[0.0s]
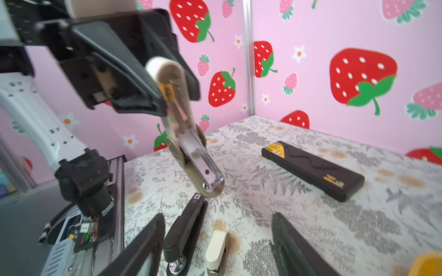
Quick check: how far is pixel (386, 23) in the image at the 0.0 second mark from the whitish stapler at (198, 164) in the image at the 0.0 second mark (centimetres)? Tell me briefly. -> Straight line: 63.7 cm.
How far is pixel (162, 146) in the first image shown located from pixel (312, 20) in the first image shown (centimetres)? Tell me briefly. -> Around 78.9 cm.
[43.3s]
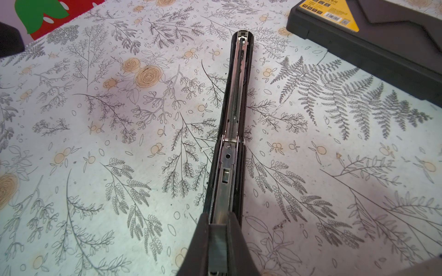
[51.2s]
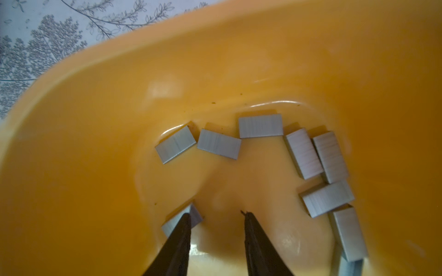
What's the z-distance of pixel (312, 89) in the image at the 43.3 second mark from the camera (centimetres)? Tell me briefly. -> Somewhere near 18.3 cm.
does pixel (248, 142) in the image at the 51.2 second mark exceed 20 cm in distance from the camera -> No.
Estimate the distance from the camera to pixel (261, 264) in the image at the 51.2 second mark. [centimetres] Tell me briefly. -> Roughly 6.2 cm.
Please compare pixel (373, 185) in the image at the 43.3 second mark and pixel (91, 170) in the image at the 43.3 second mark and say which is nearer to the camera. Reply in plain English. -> Should be pixel (373, 185) in the image at the 43.3 second mark.
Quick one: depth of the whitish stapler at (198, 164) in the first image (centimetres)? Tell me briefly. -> Roughly 13.5 cm.
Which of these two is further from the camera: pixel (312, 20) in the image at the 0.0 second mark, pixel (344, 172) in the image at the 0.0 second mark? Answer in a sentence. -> Pixel (312, 20) in the image at the 0.0 second mark is more distant.
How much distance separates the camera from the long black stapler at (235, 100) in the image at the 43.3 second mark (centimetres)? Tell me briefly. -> 15.6 cm from the camera.
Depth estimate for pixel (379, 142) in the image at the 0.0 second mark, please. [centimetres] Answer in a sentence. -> Pixel (379, 142) in the image at the 0.0 second mark sits about 49.8 cm away.
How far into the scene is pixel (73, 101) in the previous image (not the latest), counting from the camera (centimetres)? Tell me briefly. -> Approximately 21.3 cm.
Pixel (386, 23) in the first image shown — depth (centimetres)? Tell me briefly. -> Roughly 42.3 cm.
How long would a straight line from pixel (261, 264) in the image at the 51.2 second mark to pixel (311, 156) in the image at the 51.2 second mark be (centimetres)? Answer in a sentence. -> I get 6.2 cm.
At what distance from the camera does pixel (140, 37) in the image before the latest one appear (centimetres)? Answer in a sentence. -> I'd say 25.9 cm.
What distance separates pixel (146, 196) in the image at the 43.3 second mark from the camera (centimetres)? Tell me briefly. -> Estimated at 15.2 cm.
